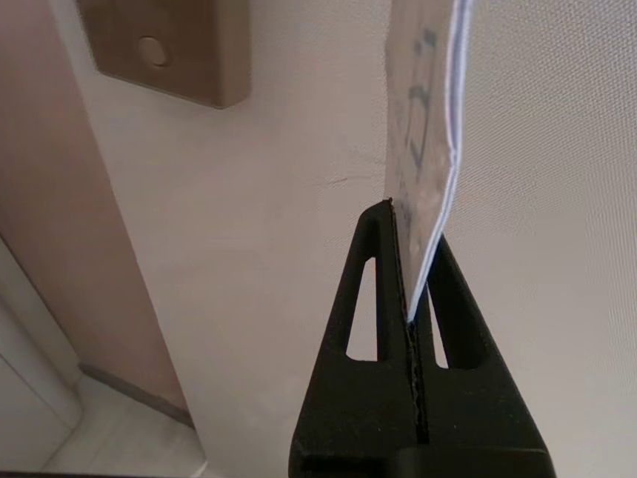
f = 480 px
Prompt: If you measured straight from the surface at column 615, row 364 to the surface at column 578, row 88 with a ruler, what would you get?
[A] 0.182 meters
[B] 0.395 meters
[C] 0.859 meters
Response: A

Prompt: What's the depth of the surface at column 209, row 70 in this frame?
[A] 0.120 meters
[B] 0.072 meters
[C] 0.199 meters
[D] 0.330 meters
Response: C

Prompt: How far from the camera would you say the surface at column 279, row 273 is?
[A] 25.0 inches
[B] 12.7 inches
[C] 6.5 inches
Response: B

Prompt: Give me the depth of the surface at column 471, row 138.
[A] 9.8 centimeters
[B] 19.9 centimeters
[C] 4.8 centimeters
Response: B

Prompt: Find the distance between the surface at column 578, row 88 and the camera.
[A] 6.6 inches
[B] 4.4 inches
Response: A

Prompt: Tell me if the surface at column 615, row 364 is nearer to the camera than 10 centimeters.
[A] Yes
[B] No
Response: B

